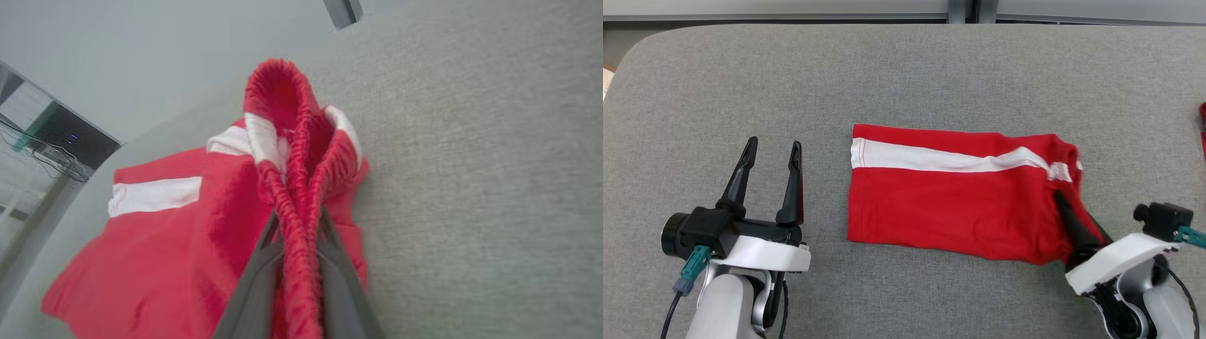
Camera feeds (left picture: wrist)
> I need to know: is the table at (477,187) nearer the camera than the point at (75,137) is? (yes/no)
yes
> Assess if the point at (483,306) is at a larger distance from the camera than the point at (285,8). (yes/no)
no
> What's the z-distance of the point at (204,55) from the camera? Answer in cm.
around 68.8 cm
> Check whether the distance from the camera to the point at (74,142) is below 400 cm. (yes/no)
yes
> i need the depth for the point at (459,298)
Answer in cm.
around 8.5 cm
